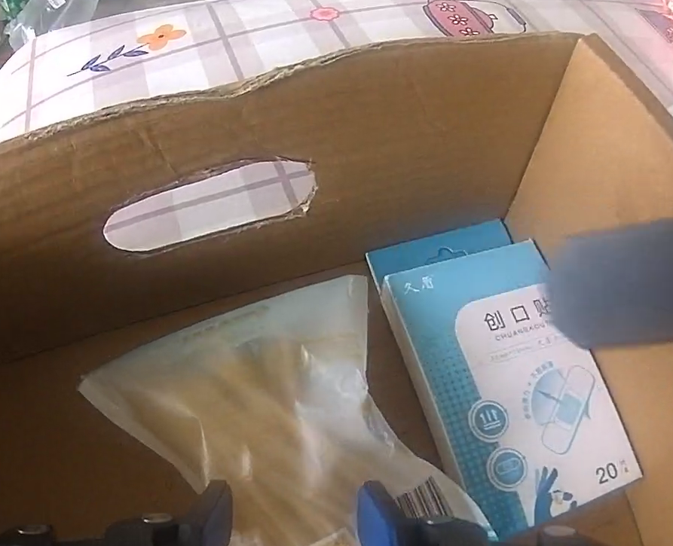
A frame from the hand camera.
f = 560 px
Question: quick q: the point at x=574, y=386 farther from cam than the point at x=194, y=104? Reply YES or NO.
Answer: YES.

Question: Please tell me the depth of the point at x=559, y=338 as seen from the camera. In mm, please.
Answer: 218

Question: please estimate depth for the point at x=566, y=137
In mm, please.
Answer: 202

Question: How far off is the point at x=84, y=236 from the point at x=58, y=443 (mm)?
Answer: 94

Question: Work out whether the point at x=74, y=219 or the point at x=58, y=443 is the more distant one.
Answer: point at x=58, y=443

